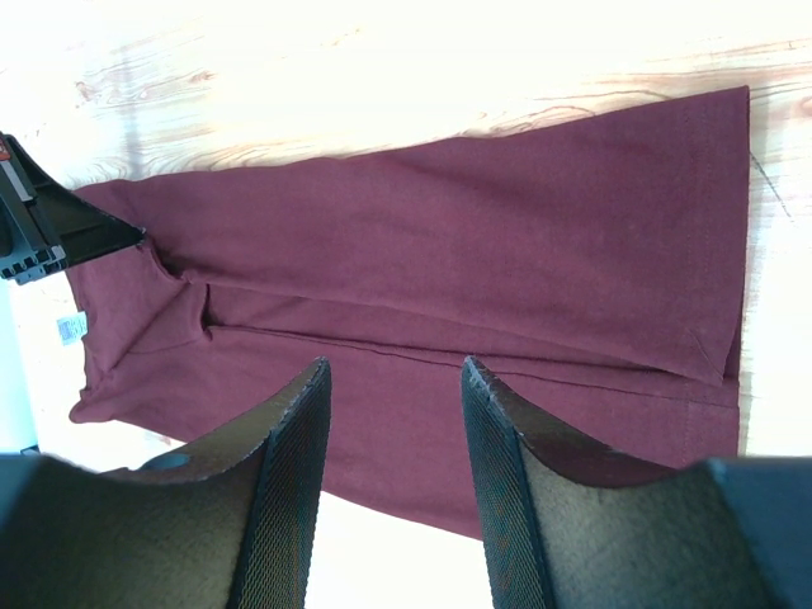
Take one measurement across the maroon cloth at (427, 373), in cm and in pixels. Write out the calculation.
Physical span: about 23.7 cm
Edge pixels: (394, 151), (450, 529)
Span in pixels = sqrt((450 - 394)^2 + (529 - 151)^2) = 382 px
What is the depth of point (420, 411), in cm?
30.9
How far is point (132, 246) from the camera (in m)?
0.45
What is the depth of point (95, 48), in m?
0.44
